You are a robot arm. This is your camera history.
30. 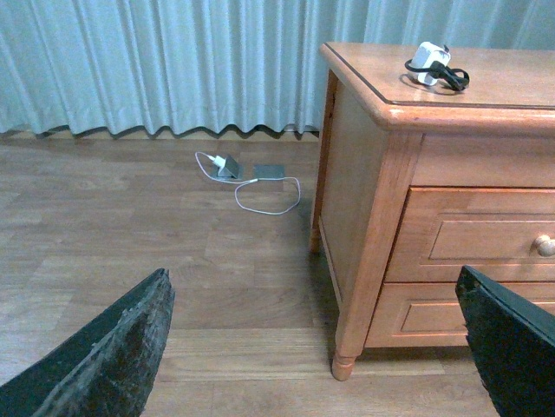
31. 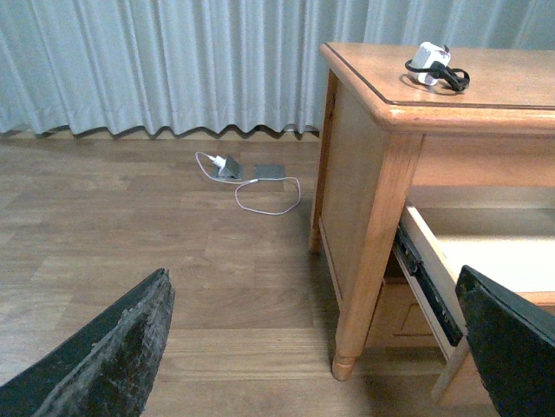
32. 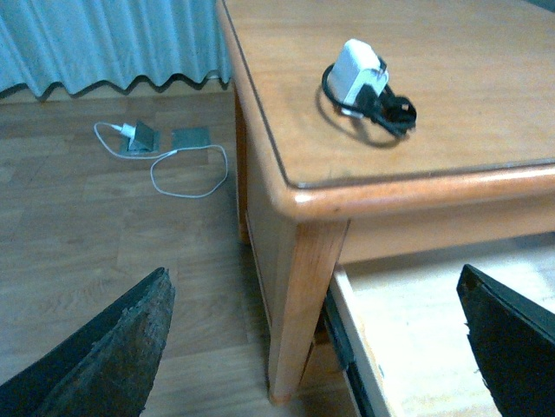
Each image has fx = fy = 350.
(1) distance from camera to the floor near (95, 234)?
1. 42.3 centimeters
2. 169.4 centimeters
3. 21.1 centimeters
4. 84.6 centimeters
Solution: 4
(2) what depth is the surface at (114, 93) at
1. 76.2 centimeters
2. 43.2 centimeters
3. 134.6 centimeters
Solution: 3
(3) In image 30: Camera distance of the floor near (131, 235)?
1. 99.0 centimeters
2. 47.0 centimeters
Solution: 1
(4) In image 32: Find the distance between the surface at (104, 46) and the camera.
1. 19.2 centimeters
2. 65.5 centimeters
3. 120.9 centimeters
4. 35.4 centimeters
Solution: 3
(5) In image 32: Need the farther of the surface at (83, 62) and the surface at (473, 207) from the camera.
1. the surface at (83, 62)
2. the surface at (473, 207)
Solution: 1
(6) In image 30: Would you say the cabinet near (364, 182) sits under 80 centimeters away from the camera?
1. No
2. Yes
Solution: 2
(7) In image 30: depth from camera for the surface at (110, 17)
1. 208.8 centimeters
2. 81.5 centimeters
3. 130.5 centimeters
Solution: 3
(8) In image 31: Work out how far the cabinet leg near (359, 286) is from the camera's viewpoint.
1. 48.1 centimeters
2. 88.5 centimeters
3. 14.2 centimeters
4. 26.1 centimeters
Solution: 1
